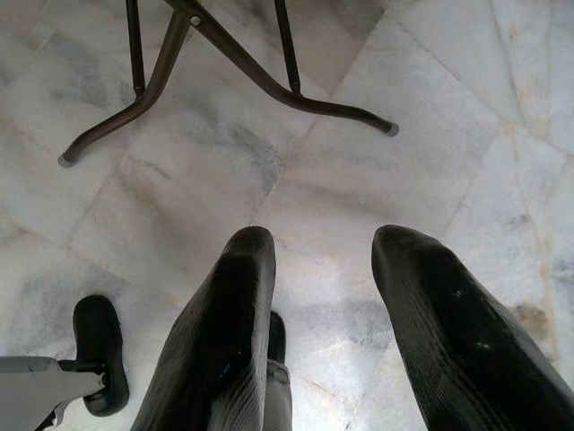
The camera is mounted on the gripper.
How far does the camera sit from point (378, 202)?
704mm
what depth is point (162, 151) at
704mm
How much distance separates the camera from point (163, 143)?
707mm
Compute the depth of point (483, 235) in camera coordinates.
704mm
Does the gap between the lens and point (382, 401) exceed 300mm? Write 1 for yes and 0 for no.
1
